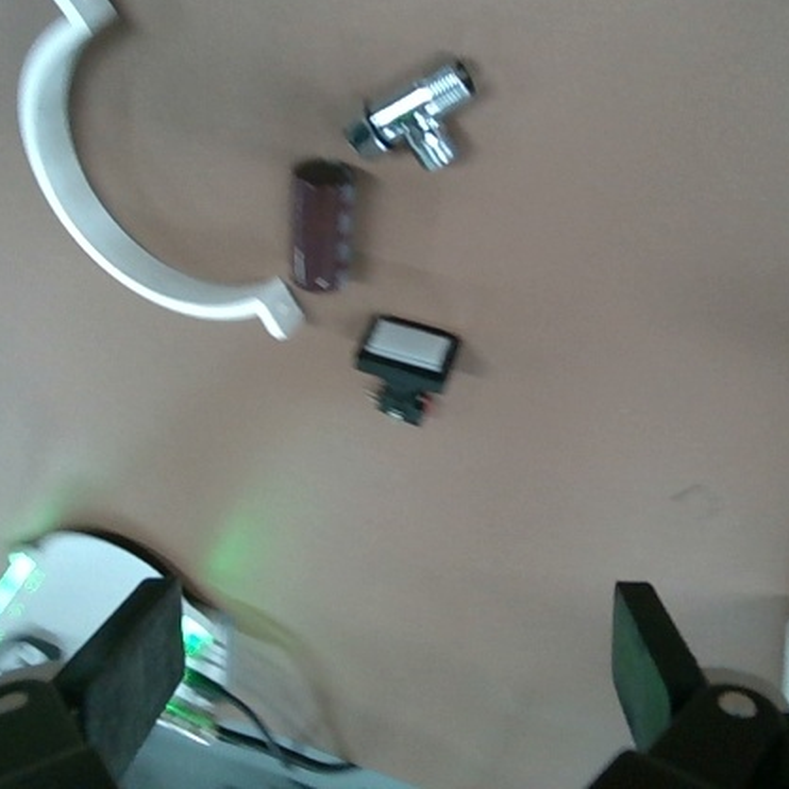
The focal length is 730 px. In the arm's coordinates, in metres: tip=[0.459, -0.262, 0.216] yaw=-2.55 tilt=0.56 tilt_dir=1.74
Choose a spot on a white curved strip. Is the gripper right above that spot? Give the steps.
White curved strip: pixel (46, 80)
Spot straight below the gripper: (537, 216)
Offset right in the picture ≈ -0.239 m
Offset up in the picture ≈ 0.057 m
Picture right, in the arm's axes = (cos(yaw), sin(yaw)) = (cos(-2.55), sin(-2.55)) = (-0.830, -0.558)
Picture up, in the arm's axes = (-sin(yaw), cos(yaw)) = (0.558, -0.830)
Move = offset right × picture right + offset up × picture up = -0.239 × (-0.830, -0.558) + 0.057 × (0.558, -0.830) = (0.230, 0.086) m
Goal = tip + move = (0.459, -0.262) + (0.230, 0.086) = (0.689, -0.176) m
Length of the move = √(0.230² + 0.086²) = 0.246 m
Lined up (within 0.02 m)? 0.246 ≥ 0.02, so no
